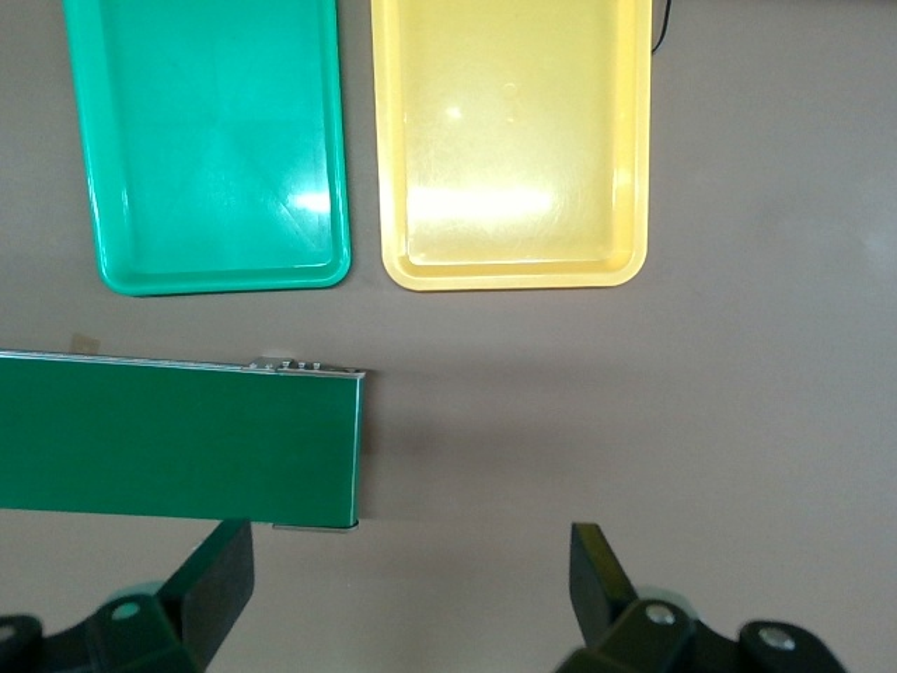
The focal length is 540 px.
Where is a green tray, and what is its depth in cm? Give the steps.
Position in the image: (210, 112)
Endpoints: (84, 149), (340, 135)
Span in the image = √((340 − 84)² + (149 − 135)²) = 256 px
Actual span ≈ 24.8 cm
Distance = focal length × actual span ÷ span in the image = 540 × 24.8 ÷ 256 = 52.3 cm
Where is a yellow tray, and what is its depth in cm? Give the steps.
Position in the image: (515, 101)
Endpoints: (379, 145), (648, 145)
Span in the image = 648 − 379 = 269 px
Actual span ≈ 26.4 cm
Distance = focal length × actual span ÷ span in the image = 540 × 26.4 ÷ 269 = 53.0 cm
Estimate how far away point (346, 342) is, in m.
0.574
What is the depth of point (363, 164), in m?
0.549
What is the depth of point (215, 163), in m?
0.547
